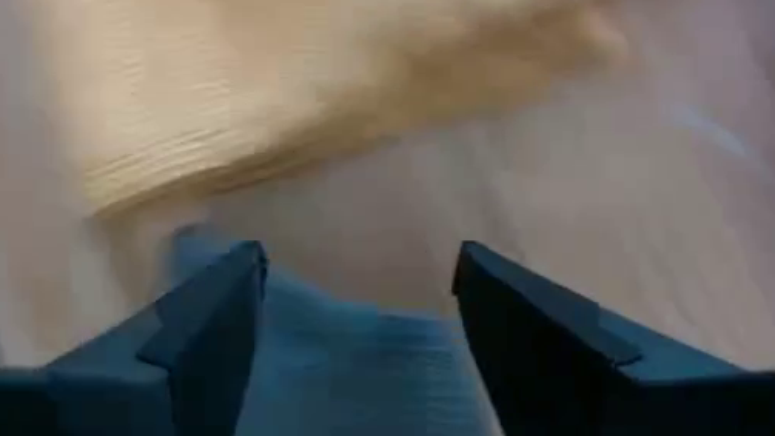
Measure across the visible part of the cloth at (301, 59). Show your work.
Actual size ≈ 18.8 cm
Endpoints: (46, 59), (609, 59)
Size in pixels = 609 - 46 = 563 px
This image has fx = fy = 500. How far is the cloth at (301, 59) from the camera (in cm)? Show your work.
Depth = focal length * actual size / size in pixels = 500 * 18.8 / 563 = 16.7 cm
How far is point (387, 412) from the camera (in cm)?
14.3
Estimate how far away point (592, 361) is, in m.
0.062
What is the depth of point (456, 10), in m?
0.148
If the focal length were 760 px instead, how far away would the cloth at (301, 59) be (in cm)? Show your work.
Depth = focal length * actual size / size in pixels = 760 * 18.8 / 563 = 25.4 cm
